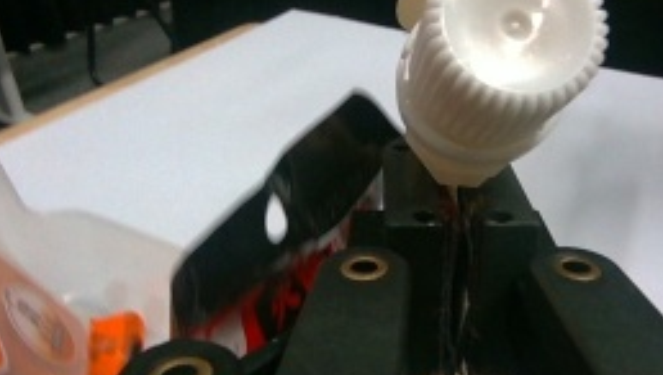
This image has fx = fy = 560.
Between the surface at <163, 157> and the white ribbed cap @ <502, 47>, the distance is 381mm.
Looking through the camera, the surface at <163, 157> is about 423mm away.
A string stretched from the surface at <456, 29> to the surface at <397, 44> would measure 573mm.
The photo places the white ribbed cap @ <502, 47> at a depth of 70mm.
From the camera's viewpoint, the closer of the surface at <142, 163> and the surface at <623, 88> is the surface at <142, 163>.
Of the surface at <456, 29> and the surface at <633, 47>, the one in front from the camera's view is the surface at <456, 29>.
